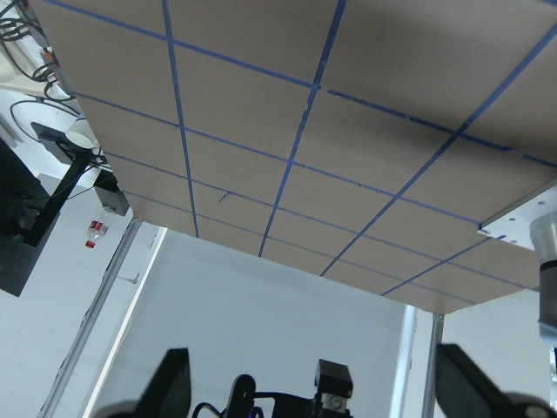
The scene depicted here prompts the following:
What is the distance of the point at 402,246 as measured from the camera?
3.539ft

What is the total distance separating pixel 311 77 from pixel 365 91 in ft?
0.28

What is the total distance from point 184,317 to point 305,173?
70.38 inches

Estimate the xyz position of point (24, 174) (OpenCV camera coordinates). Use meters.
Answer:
(-0.747, -0.101, 1.180)

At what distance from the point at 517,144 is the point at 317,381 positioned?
505mm

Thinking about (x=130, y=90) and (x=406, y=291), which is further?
(x=406, y=291)

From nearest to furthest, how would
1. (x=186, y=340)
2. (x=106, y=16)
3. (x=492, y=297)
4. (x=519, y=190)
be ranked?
(x=106, y=16), (x=519, y=190), (x=492, y=297), (x=186, y=340)

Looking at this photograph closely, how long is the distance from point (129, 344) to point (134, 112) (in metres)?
1.86

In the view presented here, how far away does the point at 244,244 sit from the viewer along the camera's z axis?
4.705ft

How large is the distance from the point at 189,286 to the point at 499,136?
6.976ft

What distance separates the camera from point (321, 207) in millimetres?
1012

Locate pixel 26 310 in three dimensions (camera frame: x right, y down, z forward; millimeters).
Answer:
(-1463, 584, 2323)

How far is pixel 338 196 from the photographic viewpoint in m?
0.94

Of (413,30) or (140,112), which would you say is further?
(140,112)

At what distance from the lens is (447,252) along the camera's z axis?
1.04 meters

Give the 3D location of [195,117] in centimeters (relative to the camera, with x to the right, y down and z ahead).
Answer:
(-17.0, -18.4, 81.2)

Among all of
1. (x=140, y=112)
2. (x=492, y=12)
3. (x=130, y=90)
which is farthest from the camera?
(x=140, y=112)

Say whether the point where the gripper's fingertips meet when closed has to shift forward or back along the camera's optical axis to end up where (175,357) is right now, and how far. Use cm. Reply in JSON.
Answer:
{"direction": "back", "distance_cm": 2.3}

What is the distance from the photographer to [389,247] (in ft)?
3.65

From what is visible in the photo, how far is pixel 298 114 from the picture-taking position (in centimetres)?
71.6

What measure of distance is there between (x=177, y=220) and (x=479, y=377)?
1345mm

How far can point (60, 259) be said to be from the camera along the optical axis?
96.17 inches

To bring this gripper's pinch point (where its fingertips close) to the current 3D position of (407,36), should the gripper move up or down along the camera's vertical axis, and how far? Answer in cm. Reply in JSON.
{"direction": "up", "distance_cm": 27.9}

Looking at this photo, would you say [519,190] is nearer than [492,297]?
Yes

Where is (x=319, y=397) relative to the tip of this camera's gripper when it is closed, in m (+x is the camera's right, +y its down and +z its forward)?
(0.023, 0.109, 0.197)

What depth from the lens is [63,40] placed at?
71.3 cm

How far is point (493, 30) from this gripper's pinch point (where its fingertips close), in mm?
481
